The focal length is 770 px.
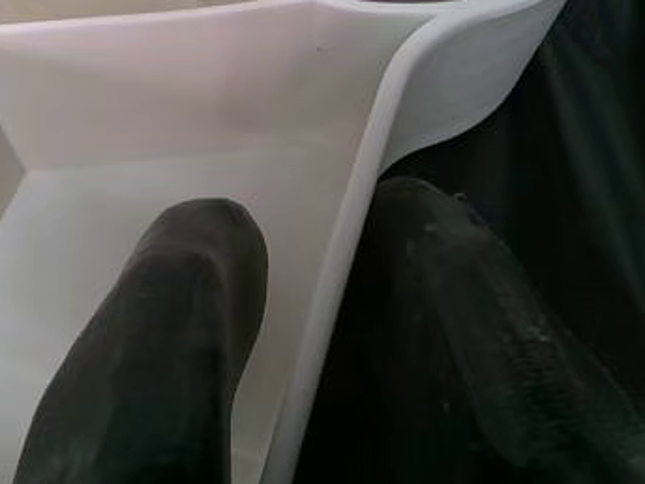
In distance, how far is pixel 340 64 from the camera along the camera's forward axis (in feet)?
0.352

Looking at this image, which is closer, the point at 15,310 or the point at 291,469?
the point at 291,469

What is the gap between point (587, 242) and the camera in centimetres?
11.4

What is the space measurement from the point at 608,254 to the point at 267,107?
0.054 metres

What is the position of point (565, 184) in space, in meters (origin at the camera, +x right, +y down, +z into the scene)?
(0.036, -0.009, 0.118)

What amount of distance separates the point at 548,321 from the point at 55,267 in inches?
3.36

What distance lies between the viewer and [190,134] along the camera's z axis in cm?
12.5

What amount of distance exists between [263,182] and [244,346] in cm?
5.1

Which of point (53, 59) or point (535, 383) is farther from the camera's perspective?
point (53, 59)

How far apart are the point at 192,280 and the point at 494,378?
0.091ft

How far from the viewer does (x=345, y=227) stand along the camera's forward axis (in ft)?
0.255

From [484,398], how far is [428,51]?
0.044m

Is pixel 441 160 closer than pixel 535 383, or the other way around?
pixel 535 383

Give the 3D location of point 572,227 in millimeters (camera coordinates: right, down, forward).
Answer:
(36, -2, 115)

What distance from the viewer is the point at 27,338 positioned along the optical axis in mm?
120

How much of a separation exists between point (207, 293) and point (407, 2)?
0.150ft

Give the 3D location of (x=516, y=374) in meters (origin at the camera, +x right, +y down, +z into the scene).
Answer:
(0.015, 0.010, 0.064)

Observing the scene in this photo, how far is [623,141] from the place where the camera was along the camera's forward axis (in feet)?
0.397

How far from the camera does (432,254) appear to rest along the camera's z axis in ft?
0.252

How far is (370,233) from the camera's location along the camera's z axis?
0.298 feet

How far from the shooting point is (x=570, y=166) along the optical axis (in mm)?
118
